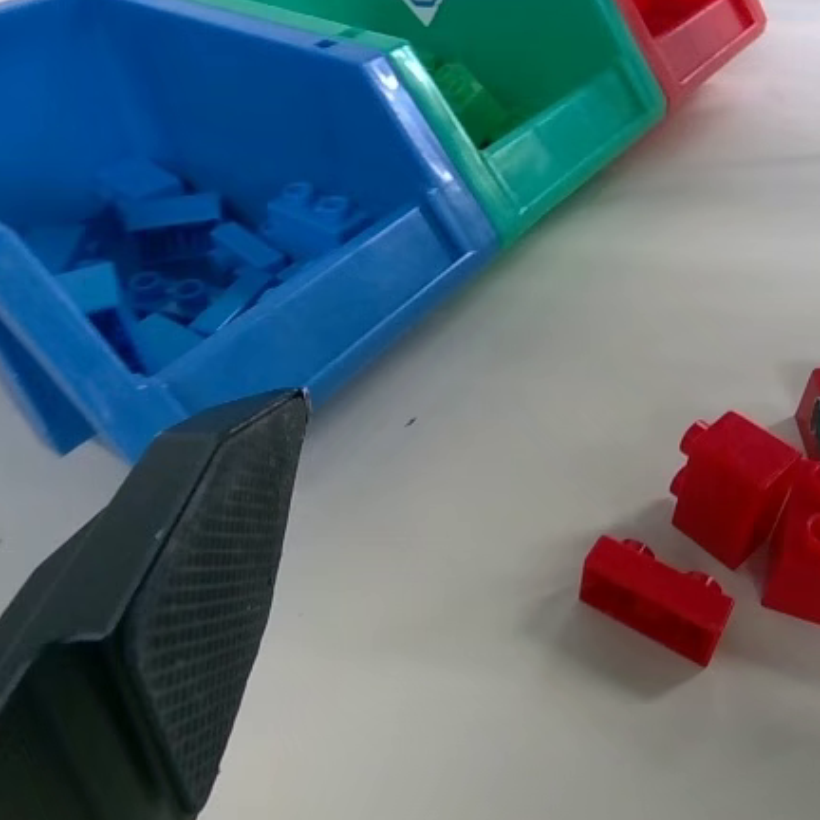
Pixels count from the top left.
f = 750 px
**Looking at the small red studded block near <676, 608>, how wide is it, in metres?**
0.016 metres

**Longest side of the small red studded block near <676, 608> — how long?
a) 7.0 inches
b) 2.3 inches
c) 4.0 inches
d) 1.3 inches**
d

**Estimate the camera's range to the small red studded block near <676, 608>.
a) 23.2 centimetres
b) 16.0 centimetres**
b

